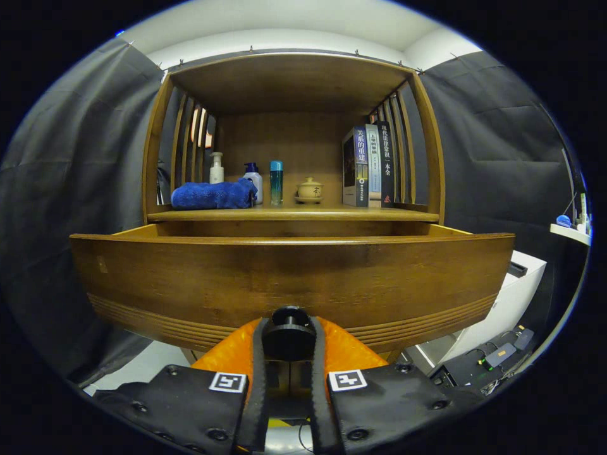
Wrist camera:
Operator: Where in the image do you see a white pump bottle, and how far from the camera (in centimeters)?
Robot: 217,169, 58.8 cm
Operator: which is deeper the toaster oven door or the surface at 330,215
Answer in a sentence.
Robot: I can't tell, because I don't see any toaster oven door.
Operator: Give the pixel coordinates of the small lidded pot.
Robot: 310,189
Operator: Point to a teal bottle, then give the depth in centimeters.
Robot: 276,182, 61.4 cm
